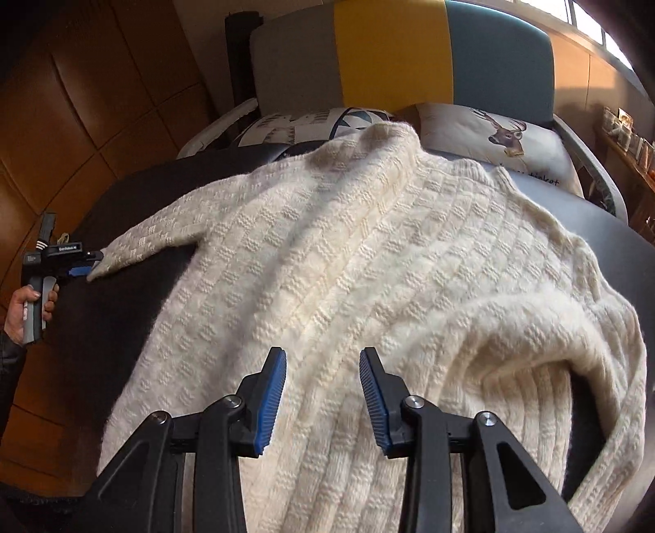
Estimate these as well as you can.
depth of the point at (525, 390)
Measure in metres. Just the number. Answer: 0.119
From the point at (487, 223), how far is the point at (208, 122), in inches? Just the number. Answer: 59.8
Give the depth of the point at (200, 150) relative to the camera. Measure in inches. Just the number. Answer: 25.8
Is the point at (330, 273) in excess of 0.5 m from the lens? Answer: no
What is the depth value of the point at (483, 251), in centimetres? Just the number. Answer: 19.7
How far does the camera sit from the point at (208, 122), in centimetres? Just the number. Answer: 112.8
